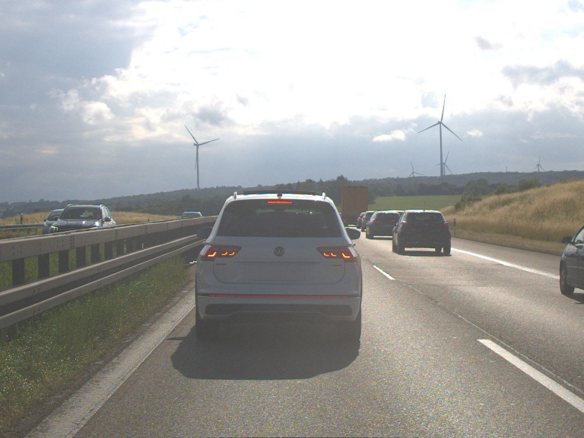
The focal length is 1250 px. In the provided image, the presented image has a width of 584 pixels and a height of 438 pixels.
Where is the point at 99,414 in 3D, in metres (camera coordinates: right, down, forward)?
(-1.40, 1.42, 9.13)

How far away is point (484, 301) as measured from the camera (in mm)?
20332

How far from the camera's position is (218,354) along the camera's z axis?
12.8m

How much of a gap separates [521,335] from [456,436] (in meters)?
7.08

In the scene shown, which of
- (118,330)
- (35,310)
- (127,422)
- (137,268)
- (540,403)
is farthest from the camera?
(137,268)

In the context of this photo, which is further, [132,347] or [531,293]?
[531,293]

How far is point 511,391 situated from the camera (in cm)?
1032

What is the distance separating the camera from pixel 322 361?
12.2 meters

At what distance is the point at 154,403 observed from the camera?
961cm

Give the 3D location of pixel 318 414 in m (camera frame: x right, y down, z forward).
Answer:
(0.20, 1.44, 9.28)

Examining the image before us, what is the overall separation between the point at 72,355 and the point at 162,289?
820 centimetres

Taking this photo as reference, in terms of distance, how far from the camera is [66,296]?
13.5m

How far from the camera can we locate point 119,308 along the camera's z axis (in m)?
14.1

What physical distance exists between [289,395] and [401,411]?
47.9 inches

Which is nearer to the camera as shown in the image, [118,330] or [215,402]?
[215,402]

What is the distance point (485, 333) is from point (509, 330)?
2.17ft

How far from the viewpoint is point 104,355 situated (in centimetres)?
1241

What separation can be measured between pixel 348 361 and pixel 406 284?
39.7 ft

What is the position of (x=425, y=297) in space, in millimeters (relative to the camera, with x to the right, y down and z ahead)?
(2270, 1319, 21205)

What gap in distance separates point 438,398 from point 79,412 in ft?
9.31

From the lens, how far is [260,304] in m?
12.7

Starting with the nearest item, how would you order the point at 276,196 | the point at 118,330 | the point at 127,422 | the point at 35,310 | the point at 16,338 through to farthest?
the point at 127,422 → the point at 16,338 → the point at 35,310 → the point at 118,330 → the point at 276,196

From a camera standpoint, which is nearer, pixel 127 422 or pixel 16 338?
pixel 127 422
